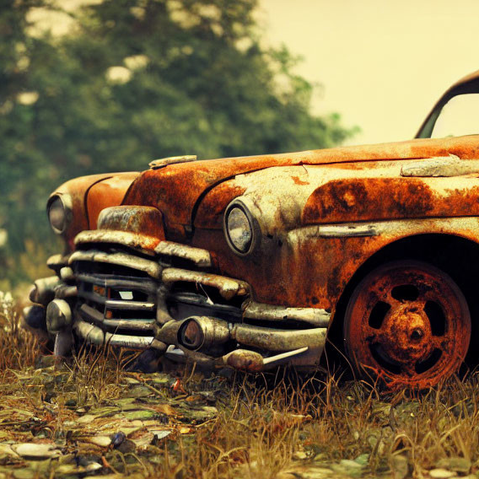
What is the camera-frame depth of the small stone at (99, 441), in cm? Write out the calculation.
Edges: (88, 439), (112, 441)
Actual span across the line of sight ≈ 8.7 cm
Apparent span = sqrt((112 - 88)^2 + (441 - 439)^2) = 24 px
Focal length ≈ 770 px
Depth = focal length * actual span / apparent span = 770 * 8.7 / 24 = 279.1 cm
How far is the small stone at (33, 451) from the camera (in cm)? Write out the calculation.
Edges: (13, 450), (62, 452)
Actual span across the line of sight ≈ 17.5 cm
Apparent span = sqrt((62 - 13)^2 + (452 - 450)^2) = 49 px
Depth = focal length * actual span / apparent span = 770 * 17.5 / 49 = 275.0 cm
